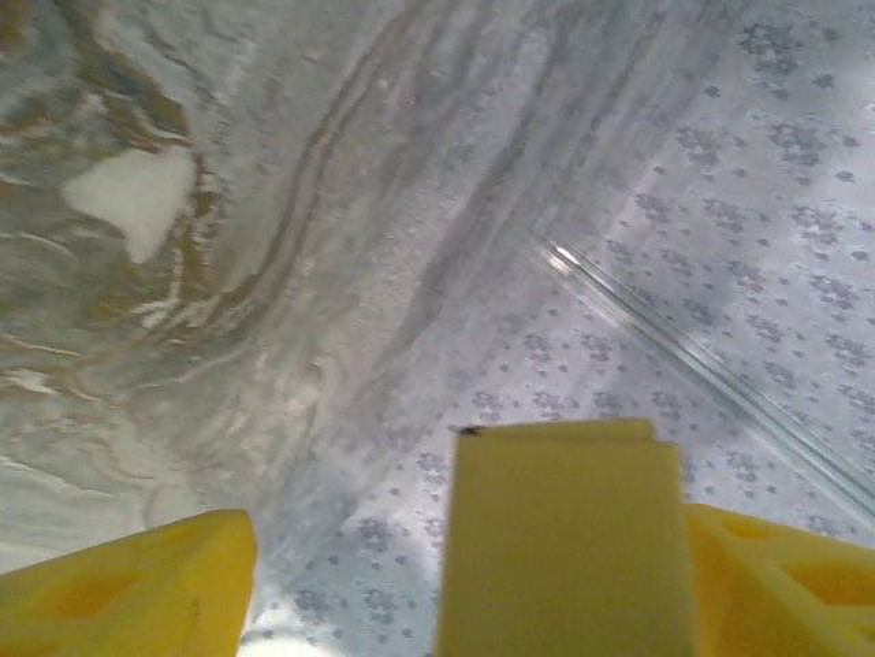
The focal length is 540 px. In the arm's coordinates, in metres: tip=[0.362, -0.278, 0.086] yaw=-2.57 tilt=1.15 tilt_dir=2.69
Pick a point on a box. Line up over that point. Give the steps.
Box: pixel (561, 546)
Going straight down, the gripper lands at: (184, 288)
Offset right in the picture ≈ 0.010 m
Offset up in the picture ≈ 0.029 m (measured parallel to the ground, though from here the point appears below the landing spot)
Picture right, in the arm's axes = (cos(yaw), sin(yaw)) = (cos(-2.57), sin(-2.57)) = (-0.841, -0.541)
Picture up, in the arm's axes = (-sin(yaw), cos(yaw)) = (0.541, -0.841)
Move = offset right · picture right + offset up · picture up = 0.010 · (-0.841, -0.541) + 0.029 · (0.541, -0.841) = (0.007, -0.030) m
Goal = tip + move = (0.362, -0.278) + (0.007, -0.030) = (0.369, -0.308) m
Length of the move = √(0.007² + (-0.030)²) = 0.031 m
Already lined up (within 0.02 m)? 0.031 ≥ 0.02, so no
